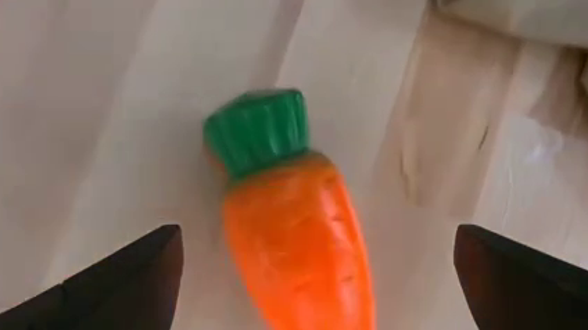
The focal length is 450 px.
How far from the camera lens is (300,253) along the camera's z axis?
117 mm

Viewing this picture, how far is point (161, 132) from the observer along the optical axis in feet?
0.480

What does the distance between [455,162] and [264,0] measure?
0.297 feet

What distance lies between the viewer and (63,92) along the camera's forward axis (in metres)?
0.141

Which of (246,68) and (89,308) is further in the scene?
(246,68)

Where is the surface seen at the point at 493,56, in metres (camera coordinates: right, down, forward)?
(0.076, -0.042, 0.174)

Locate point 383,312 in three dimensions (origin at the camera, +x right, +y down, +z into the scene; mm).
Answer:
(31, 52, 159)

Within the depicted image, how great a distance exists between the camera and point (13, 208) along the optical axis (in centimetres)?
13.6

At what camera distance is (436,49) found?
16.9cm

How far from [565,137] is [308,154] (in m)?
0.117

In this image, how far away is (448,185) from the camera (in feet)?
0.547

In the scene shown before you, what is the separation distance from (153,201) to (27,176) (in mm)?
39

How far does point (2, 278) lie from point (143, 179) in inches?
2.00

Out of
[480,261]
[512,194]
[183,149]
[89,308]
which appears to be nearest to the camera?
[89,308]

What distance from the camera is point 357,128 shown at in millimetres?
160

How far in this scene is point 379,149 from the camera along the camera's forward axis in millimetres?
162

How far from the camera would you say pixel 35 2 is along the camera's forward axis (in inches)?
5.54

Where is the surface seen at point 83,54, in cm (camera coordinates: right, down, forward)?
(-6.7, -3.5, 14.3)

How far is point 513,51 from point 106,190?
0.157 m

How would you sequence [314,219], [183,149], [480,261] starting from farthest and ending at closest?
[183,149]
[314,219]
[480,261]

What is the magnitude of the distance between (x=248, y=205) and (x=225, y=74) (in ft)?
0.176

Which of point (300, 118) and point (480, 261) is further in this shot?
point (300, 118)
